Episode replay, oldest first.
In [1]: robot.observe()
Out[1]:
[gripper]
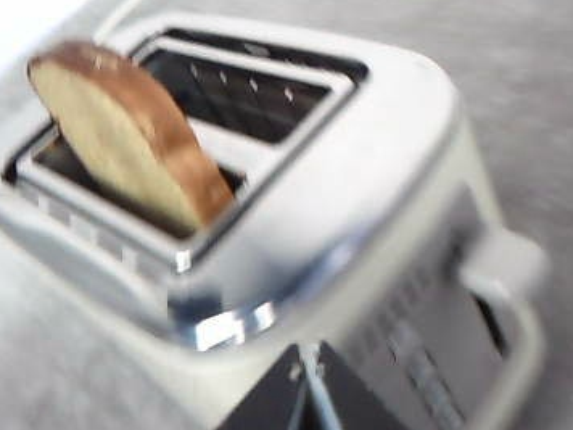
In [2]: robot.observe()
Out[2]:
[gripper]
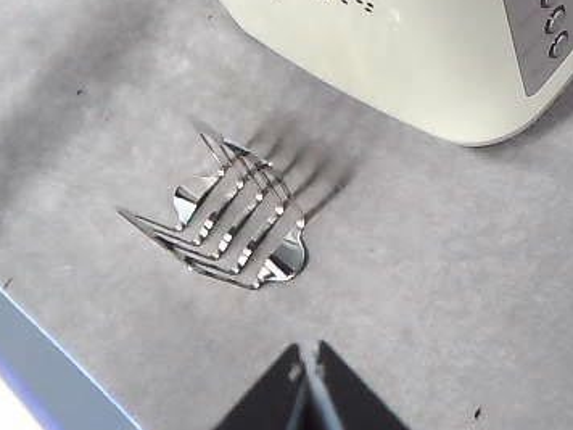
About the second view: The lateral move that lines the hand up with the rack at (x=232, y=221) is 0.05 m to the left.
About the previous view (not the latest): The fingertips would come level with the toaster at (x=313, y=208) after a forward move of 0.13 m.
